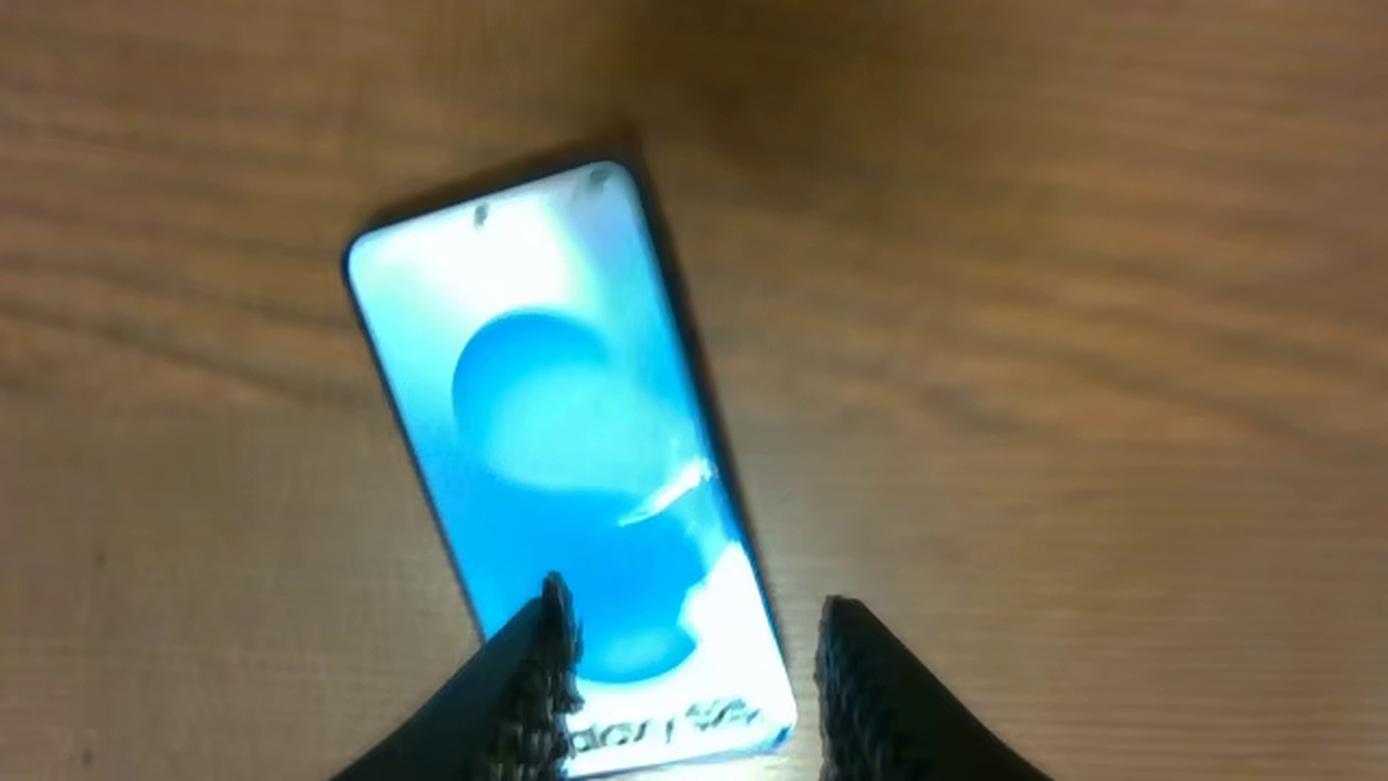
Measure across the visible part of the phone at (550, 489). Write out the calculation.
True size ≈ 7.5 cm
Edge pixels: (440, 526), (720, 433)
Size in pixels = √((720 − 440)² + (526 − 433)²) = 295 px
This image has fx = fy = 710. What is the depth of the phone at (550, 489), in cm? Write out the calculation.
Depth = focal length × true size / size in pixels = 710 × 7.5 / 295 = 18.1 cm
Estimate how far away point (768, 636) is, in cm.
18.8
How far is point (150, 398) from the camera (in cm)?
17.9
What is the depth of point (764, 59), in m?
0.169
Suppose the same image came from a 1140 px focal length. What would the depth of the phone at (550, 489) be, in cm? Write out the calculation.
Depth = focal length × true size / size in pixels = 1140 × 7.5 / 295 = 29.0 cm
